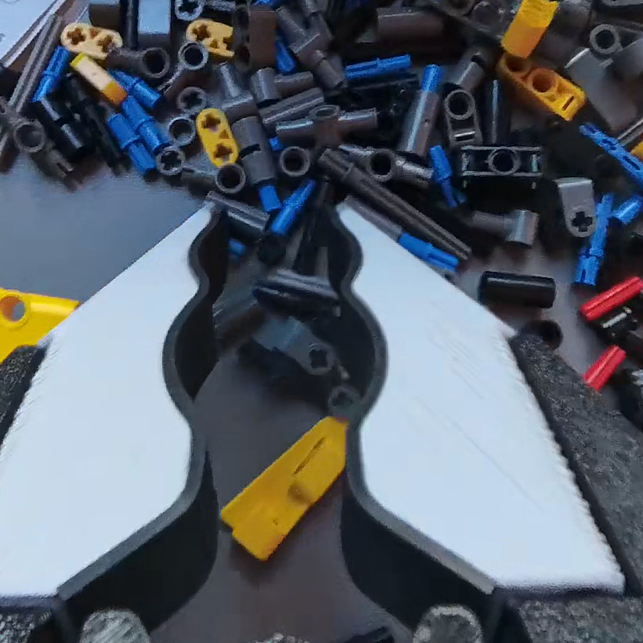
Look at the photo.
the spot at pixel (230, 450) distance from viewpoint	6.2 in.
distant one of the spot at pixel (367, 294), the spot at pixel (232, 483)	The spot at pixel (232, 483).
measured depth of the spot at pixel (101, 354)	3.6 in.
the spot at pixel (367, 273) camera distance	4.4 in.
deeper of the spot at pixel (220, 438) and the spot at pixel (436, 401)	The spot at pixel (220, 438).
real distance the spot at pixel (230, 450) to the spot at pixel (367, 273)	2.7 in.
